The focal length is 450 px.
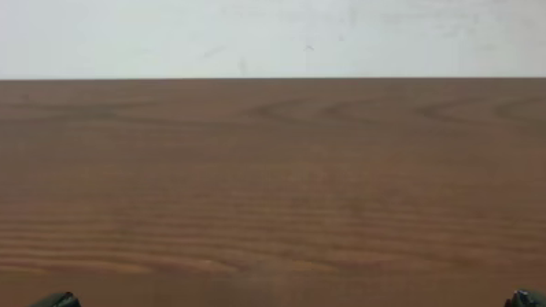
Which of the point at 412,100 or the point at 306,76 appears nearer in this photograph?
the point at 412,100

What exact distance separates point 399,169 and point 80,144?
1.096ft

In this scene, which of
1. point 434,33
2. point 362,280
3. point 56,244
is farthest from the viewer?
point 434,33

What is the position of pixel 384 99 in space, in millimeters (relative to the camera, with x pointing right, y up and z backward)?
(143, 69, -563)

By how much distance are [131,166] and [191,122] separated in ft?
0.328

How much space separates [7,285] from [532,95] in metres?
0.608

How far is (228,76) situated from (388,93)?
22.0 centimetres

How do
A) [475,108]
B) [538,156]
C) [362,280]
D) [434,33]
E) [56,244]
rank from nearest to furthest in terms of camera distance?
[362,280] < [56,244] < [538,156] < [475,108] < [434,33]

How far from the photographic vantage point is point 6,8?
22.89 inches

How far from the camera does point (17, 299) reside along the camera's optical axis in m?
0.311

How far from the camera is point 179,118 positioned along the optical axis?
0.530 meters

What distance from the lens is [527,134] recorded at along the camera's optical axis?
0.480 meters

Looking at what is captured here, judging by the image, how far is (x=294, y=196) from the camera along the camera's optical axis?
400 millimetres

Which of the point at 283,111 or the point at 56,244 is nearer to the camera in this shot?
the point at 56,244

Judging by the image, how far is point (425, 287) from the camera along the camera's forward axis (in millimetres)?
308

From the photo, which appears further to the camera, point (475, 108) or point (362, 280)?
point (475, 108)

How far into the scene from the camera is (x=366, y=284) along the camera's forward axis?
0.312m

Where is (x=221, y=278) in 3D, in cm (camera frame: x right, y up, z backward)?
(-3.7, -9.0, -32.2)

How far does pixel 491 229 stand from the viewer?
14.01 inches

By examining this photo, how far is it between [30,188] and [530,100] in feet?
1.890

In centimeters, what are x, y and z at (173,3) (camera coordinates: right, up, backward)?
(-12.6, 19.1, -57.3)

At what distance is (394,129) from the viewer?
0.498 metres

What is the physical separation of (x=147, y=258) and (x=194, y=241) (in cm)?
3.7
